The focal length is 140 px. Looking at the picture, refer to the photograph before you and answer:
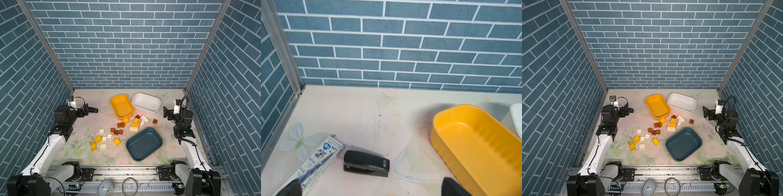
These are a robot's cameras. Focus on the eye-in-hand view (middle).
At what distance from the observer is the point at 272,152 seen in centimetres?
31.8

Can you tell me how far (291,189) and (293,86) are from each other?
1.685ft

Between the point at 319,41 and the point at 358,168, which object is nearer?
the point at 358,168

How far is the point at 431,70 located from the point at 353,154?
382 millimetres

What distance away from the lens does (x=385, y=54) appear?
1.568ft

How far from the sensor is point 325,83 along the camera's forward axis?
0.51 m

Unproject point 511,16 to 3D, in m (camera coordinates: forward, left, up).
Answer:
(0.451, -0.324, 0.209)

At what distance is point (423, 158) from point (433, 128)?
0.247 feet

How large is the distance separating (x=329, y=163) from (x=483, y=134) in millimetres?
406

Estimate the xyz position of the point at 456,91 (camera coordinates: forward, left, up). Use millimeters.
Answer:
(619, -255, 24)

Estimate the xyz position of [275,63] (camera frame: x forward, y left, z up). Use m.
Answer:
(0.404, 0.364, 0.100)

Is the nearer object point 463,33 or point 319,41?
point 319,41

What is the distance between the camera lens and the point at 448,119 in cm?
43.2

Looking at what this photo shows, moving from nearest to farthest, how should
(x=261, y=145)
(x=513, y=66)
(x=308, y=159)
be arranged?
1. (x=308, y=159)
2. (x=261, y=145)
3. (x=513, y=66)

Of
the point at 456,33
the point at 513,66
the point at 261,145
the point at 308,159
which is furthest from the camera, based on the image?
the point at 513,66

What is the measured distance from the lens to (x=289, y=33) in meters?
0.41

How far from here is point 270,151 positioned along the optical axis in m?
0.32

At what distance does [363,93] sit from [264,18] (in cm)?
34.5

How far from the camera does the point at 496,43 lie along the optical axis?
19.71 inches

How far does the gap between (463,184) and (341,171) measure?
265mm

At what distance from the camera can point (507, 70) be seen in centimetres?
58.1

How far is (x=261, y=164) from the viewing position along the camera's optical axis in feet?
0.98

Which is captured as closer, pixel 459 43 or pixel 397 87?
pixel 459 43
